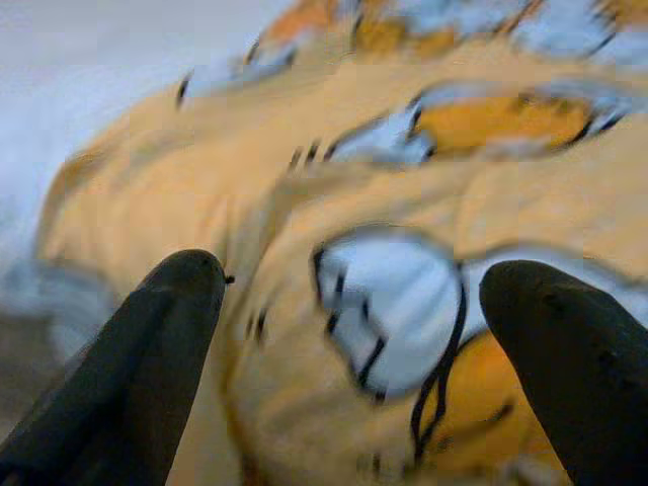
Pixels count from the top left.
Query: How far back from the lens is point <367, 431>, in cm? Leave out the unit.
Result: 27.2
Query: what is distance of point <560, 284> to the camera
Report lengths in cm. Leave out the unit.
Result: 7.9
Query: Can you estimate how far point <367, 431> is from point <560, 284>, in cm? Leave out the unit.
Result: 22.7
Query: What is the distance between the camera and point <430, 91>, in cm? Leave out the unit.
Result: 39.7
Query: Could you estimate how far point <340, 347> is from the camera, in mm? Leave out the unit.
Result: 264
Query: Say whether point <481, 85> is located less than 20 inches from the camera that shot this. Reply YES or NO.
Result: YES
